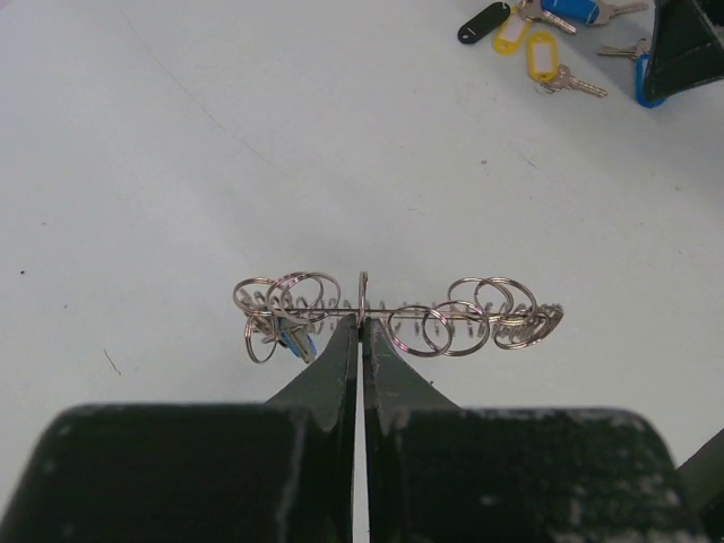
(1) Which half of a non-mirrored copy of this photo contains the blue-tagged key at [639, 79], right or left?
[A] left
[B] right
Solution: [B]
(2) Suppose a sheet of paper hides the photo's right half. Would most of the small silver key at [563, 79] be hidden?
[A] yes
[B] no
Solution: [A]
